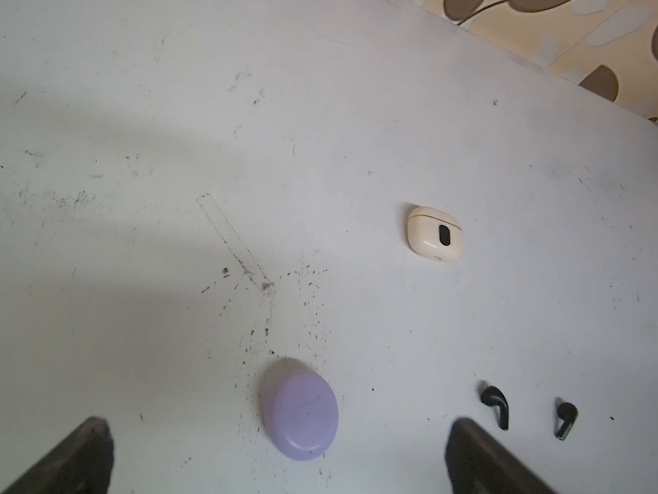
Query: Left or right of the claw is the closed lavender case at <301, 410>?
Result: Right.
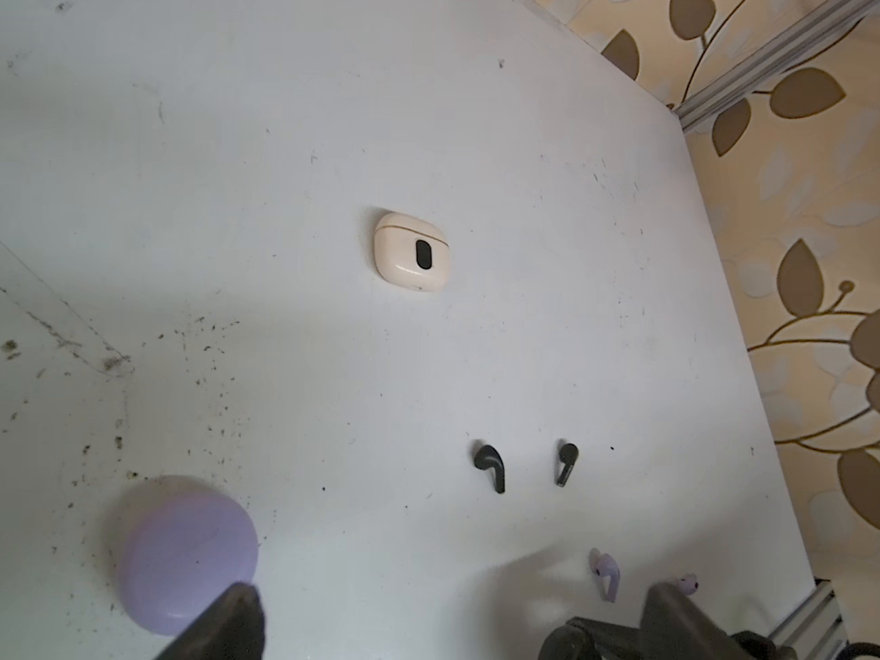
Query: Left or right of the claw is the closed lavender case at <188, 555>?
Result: Left.
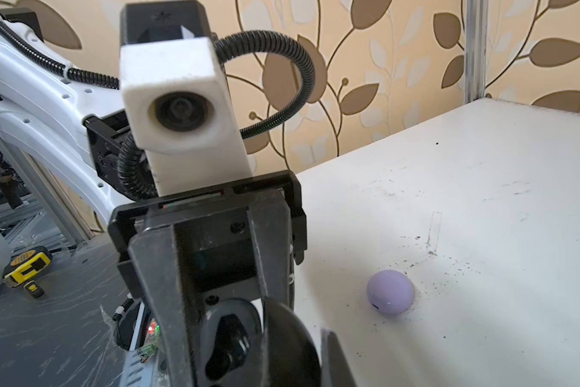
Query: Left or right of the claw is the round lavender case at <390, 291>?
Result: Right.
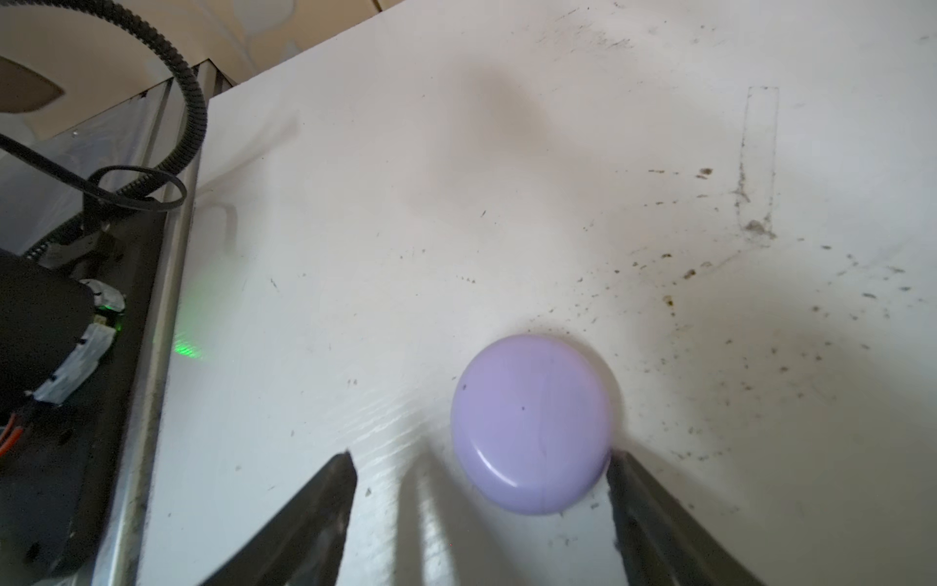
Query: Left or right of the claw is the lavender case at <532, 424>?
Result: Right.
